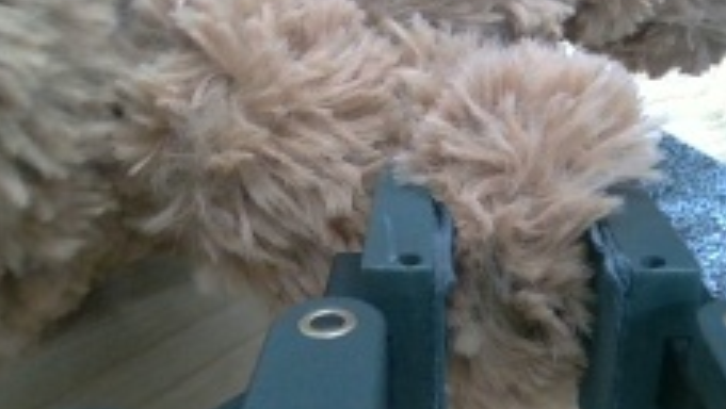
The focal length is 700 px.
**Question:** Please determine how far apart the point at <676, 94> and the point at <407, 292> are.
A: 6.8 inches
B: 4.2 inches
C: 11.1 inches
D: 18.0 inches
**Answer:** C

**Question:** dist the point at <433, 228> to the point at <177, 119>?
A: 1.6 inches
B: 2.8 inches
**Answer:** A

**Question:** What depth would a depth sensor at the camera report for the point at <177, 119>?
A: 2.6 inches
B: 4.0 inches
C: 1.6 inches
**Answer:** B

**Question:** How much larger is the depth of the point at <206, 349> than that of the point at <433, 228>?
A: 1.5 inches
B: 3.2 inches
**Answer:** B

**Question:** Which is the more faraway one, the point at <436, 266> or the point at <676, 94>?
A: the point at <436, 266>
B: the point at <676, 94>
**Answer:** B

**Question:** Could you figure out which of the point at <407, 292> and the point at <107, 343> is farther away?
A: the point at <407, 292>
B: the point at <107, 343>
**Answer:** B

